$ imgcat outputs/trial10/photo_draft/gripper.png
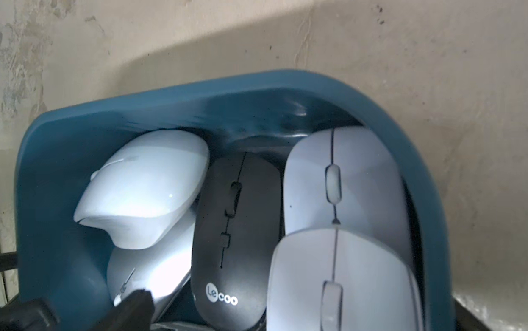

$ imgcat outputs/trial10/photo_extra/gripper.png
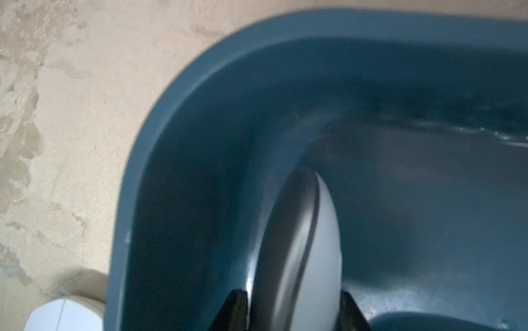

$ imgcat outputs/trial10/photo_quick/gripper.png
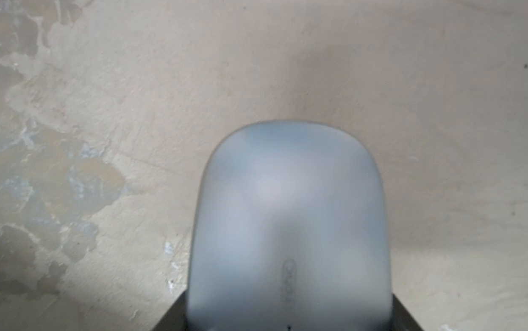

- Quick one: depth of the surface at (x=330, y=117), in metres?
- ~0.129 m
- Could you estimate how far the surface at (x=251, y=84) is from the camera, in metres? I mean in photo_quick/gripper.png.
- ~0.132 m
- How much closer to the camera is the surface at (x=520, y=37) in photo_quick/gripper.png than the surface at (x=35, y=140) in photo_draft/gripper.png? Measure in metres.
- 0.062 m
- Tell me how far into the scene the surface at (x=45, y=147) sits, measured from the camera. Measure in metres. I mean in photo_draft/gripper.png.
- ~0.184 m
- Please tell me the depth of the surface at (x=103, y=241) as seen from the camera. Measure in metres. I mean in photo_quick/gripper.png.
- ~0.146 m
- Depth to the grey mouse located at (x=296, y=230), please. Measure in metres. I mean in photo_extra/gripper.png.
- ~0.083 m
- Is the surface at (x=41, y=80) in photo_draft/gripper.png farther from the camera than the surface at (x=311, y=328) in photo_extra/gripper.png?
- yes
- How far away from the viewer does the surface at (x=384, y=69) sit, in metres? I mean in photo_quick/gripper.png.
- ~0.124 m
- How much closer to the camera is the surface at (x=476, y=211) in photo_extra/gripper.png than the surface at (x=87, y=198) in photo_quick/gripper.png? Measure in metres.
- 0.041 m
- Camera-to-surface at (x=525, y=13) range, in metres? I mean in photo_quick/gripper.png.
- ~0.114 m
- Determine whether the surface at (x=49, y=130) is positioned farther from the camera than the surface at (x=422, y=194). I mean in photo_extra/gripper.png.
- yes
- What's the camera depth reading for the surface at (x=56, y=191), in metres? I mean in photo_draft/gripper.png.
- ~0.202 m
